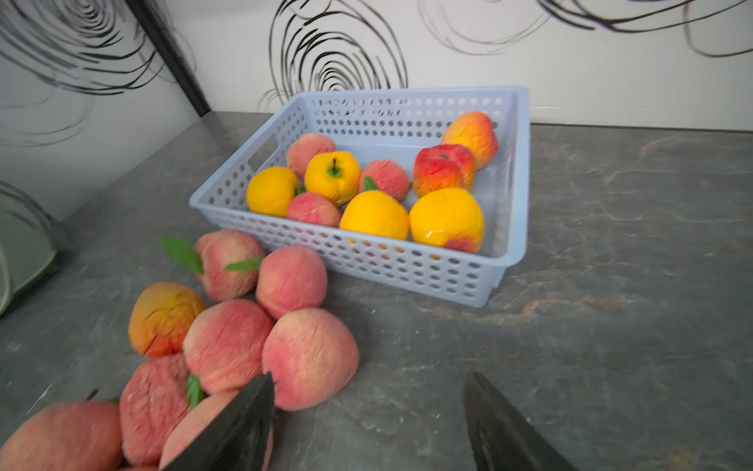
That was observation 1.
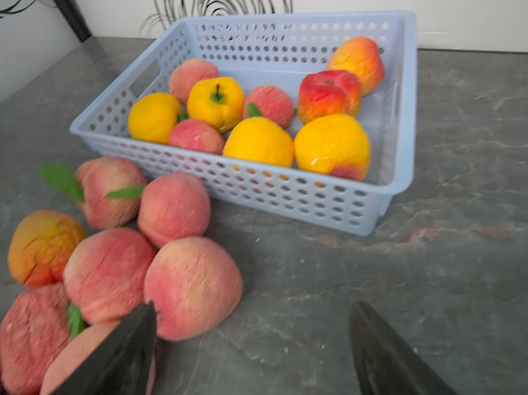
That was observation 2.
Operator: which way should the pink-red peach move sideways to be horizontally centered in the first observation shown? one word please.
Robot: Right.
